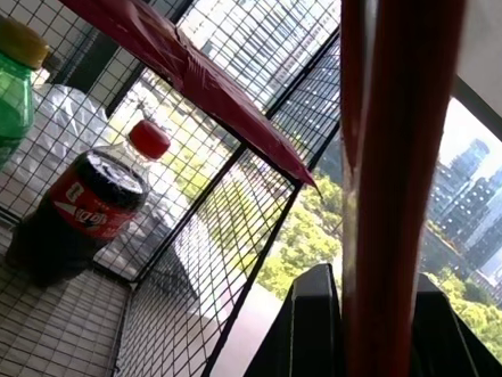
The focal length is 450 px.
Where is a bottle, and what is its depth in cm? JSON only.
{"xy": [100, 191], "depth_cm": 32.5}
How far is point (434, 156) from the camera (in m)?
0.049
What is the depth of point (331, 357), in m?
0.067
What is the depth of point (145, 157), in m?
0.342
